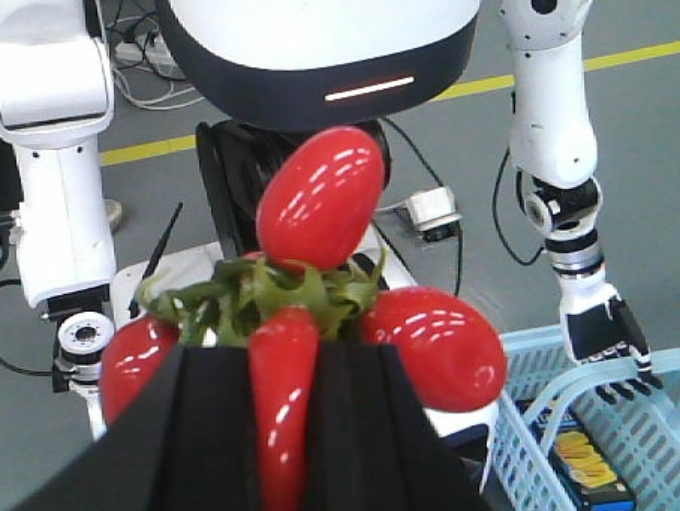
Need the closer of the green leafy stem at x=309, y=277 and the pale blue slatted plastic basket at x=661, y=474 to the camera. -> the green leafy stem
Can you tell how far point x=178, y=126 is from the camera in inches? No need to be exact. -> 76in
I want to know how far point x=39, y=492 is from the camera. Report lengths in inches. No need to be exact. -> 3in
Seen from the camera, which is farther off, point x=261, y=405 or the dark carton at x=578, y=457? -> the dark carton at x=578, y=457
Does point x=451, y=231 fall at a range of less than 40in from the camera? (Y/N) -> N
